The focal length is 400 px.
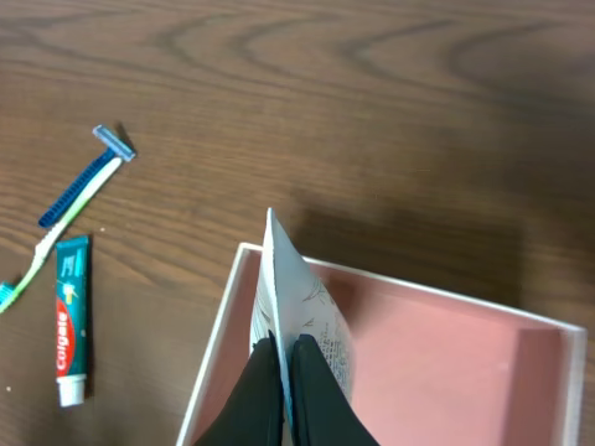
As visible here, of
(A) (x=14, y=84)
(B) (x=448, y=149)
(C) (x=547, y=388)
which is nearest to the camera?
(C) (x=547, y=388)

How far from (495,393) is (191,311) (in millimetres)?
239

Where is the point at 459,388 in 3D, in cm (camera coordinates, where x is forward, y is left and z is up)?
(28.7, -11.4, -11.7)

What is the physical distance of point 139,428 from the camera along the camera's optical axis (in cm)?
32.3

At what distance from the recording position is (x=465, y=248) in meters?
0.313

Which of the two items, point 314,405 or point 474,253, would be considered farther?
point 474,253

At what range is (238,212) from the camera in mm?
355

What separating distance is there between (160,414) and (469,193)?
30.6cm

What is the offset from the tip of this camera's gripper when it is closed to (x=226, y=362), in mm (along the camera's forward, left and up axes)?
(154, 42, -52)

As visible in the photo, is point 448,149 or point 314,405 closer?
point 314,405

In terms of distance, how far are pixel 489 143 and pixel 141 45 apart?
1.185ft

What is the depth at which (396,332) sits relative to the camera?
0.305 metres

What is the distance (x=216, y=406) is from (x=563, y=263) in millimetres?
264

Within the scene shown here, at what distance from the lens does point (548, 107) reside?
12.98 inches

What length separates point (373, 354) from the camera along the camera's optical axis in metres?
0.304

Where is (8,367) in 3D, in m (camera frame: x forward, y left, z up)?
(0.358, 0.265, -0.132)

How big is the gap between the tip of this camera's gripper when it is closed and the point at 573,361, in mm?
179

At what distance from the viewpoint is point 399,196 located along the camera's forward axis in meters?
0.333

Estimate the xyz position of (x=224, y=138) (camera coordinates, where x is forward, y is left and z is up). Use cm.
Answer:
(37.7, 6.9, 8.0)

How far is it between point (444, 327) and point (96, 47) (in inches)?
17.82

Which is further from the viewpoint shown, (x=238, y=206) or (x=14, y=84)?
(x=14, y=84)

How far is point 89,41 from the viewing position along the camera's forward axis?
44.2 cm

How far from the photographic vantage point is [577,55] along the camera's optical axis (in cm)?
33.6

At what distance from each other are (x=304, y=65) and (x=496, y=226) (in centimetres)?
22.3

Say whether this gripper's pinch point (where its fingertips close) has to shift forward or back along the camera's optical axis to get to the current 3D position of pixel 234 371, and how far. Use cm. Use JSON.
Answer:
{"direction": "forward", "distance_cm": 16.7}

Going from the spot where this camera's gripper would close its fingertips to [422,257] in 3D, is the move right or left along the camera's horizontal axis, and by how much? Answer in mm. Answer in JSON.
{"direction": "right", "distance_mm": 100}

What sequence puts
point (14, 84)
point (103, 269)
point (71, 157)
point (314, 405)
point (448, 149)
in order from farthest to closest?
point (14, 84) > point (71, 157) > point (103, 269) > point (448, 149) > point (314, 405)
